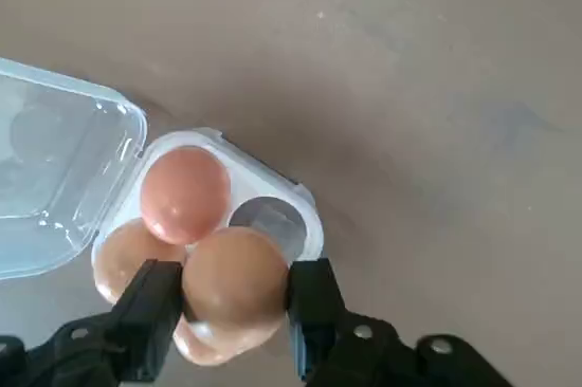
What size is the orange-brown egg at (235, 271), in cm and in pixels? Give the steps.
Physical size ≈ 3.8 cm
Opposite edges: (235, 227), (235, 353)
Apparent size = 353 − 227 = 126 px
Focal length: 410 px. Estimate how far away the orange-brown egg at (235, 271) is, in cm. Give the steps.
Depth = focal length × physical size / apparent size = 410 × 3.8 / 126 = 12.4 cm
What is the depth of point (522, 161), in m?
0.220
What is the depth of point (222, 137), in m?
0.232
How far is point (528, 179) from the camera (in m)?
0.222
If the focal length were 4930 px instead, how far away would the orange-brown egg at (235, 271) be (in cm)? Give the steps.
Depth = focal length × physical size / apparent size = 4930 × 3.8 / 126 = 148.7 cm
